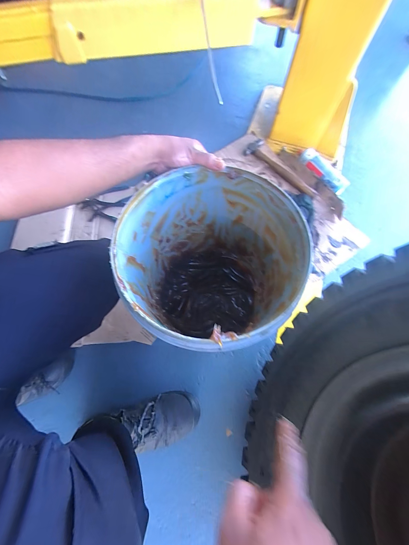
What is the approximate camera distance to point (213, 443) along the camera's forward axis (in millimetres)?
531

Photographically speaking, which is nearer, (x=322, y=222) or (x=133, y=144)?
(x=133, y=144)

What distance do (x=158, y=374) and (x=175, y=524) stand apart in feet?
1.022

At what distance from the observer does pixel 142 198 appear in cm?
37.1

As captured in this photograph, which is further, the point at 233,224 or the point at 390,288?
the point at 233,224

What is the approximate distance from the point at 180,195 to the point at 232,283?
1.043 ft

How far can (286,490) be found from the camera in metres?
0.176

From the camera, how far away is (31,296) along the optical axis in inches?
15.80

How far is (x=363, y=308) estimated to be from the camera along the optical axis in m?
0.344

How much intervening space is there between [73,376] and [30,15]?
0.963m

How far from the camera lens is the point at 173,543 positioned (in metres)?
0.473

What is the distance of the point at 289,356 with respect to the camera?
430 millimetres

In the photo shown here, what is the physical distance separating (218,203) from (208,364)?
43.0 cm

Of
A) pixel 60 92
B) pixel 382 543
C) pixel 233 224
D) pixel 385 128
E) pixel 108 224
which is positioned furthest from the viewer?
pixel 385 128

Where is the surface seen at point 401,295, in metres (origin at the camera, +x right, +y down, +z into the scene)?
(0.279, 0.033, 0.308)

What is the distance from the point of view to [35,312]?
15.69 inches

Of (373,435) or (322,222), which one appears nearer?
(373,435)

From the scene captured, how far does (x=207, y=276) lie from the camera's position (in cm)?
67.3

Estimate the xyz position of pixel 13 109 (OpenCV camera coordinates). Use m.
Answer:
(-1.055, -0.899, 1.200)

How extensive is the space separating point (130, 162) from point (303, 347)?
44.6 centimetres

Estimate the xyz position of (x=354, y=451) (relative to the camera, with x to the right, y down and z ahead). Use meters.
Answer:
(0.235, 0.279, 0.339)

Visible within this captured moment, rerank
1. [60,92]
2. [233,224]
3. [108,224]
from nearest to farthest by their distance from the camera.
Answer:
[233,224]
[108,224]
[60,92]

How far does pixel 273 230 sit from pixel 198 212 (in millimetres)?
169
